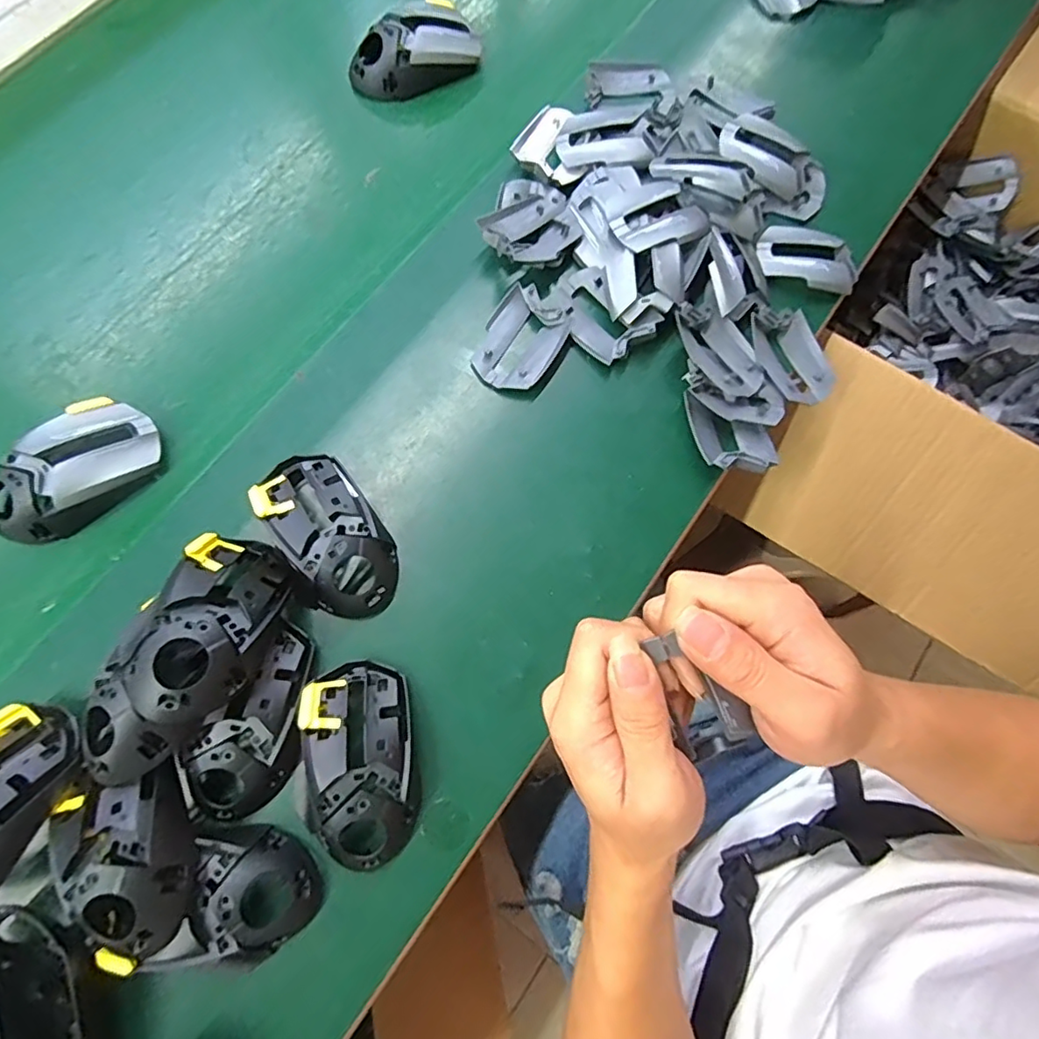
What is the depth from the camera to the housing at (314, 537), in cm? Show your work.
Edge pixels: (281, 462), (382, 611)
Actual size parallel to the image plane ≈ 12.1 cm
Size in pixels = √((382 − 281)² + (611 − 462)²) = 180 px
Focal length ≈ 570 px
Distance from the camera = focal length × actual size ÷ size in pixels = 570 × 12.1 ÷ 180 = 38.3 cm
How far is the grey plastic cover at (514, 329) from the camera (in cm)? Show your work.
Edge pixels: (550, 294), (493, 389)
Actual size parallel to the image plane ≈ 8.5 cm
Size in pixels = √((550 − 493)² + (389 − 294)²) = 111 px
Distance from the camera = focal length × actual size ÷ size in pixels = 570 × 8.5 ÷ 111 = 43.6 cm
